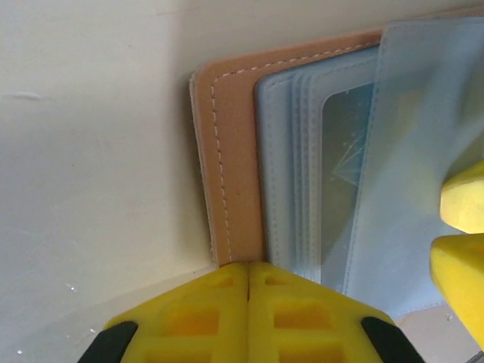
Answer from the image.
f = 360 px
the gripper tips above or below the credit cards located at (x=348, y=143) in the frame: Below.
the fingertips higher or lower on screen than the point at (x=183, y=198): Lower.
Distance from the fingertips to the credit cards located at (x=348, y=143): 4 centimetres.
